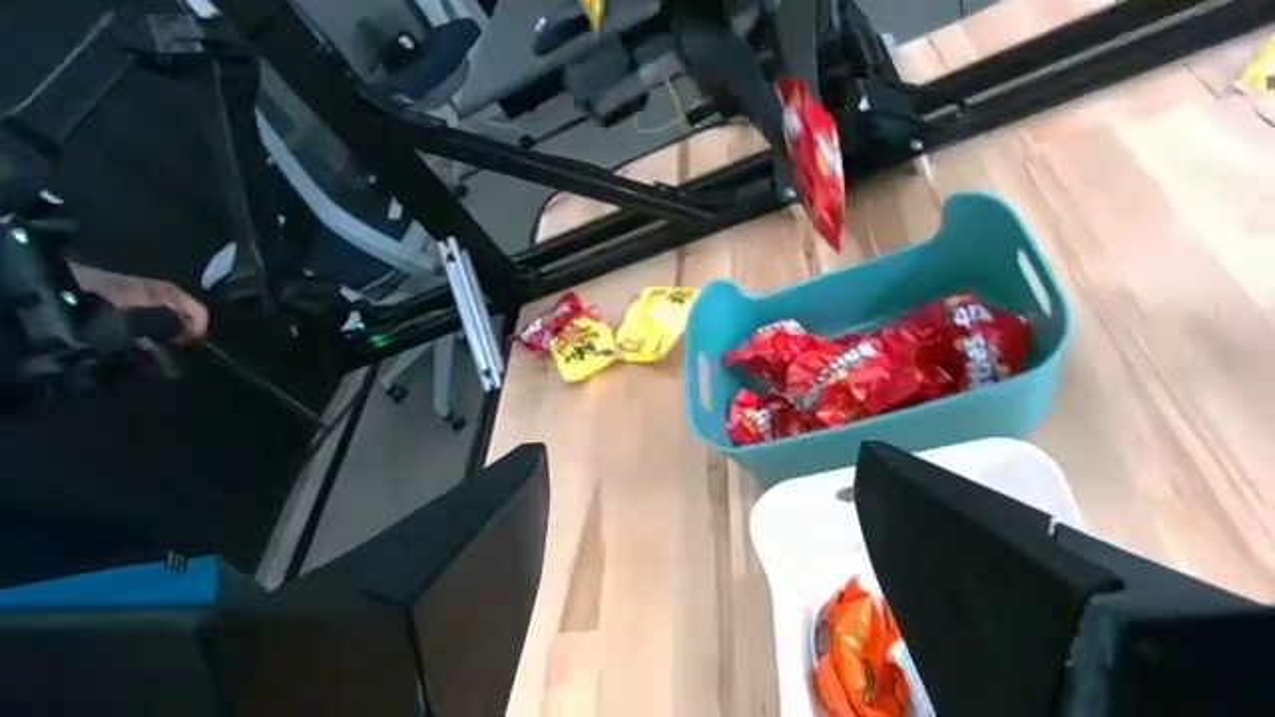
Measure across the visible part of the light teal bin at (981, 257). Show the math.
Physical size ≈ 21.1 cm
Opposite edges: (686, 374), (1064, 301)
Size in pixels = √((1064 - 686)² + (374 - 301)²) = 385 px
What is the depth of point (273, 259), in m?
0.65
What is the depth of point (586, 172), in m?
0.59
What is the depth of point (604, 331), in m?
0.58
